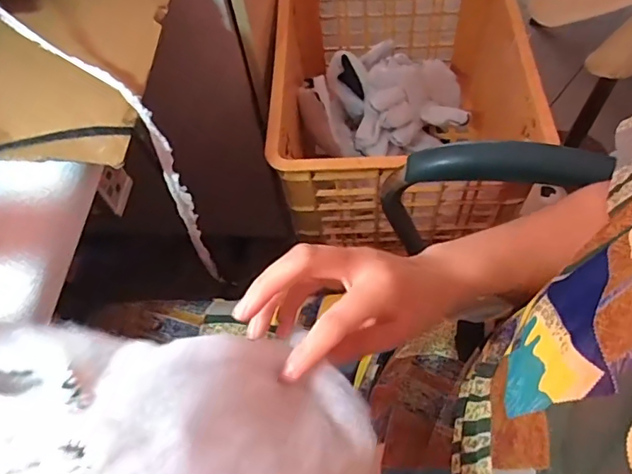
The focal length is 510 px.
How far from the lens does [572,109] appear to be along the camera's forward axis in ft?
3.754

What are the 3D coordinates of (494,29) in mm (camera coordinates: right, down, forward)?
(313, -362, 848)

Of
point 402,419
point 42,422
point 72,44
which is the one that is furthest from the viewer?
point 72,44

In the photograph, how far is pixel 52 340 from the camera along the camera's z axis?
0.805 ft

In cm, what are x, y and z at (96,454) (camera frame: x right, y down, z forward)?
(-8.8, 8.8, 21.6)

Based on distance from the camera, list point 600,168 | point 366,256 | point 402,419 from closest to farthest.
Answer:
point 366,256 → point 402,419 → point 600,168

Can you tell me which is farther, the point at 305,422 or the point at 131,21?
the point at 131,21

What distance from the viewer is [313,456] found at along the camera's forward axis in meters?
0.267

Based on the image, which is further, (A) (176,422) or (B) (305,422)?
(B) (305,422)

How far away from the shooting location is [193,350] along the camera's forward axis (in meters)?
0.269

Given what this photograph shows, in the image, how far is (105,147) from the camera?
0.414m

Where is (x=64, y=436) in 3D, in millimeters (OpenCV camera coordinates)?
(-102, 81, 220)

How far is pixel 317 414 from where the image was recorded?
0.962ft

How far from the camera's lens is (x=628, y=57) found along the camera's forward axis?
2.497ft

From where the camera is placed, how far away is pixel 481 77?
93.9cm

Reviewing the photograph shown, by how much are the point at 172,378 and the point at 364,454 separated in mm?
116

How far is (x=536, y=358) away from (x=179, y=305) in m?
0.355

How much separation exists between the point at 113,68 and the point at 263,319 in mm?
282

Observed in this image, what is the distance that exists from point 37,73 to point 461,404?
0.437 metres

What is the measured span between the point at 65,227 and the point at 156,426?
0.224m

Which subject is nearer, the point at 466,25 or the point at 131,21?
the point at 131,21

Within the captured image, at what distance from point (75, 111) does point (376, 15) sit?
0.667 metres

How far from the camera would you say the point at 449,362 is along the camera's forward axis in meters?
0.400
